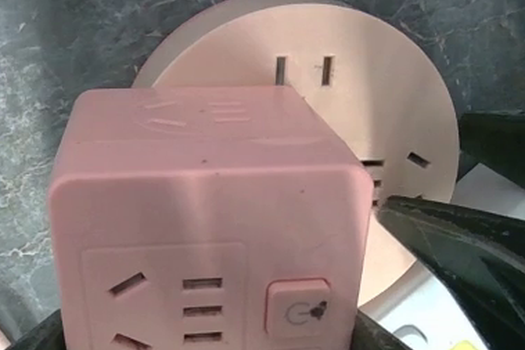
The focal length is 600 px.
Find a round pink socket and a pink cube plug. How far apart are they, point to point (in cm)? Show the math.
Round pink socket: pixel (395, 93), depth ≈ 16.4 cm
Pink cube plug: pixel (207, 271), depth ≈ 11.2 cm
Gap in the image plane ≈ 6.9 cm
Depth gap = 16.4 − 11.2 = 5.2 cm
Total distance = √(gap in the image plane² + depth gap²) = √(6.9² + 5.2²) = 8.6 cm
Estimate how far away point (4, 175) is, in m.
0.189
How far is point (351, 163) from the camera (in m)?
0.108
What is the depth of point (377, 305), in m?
0.201
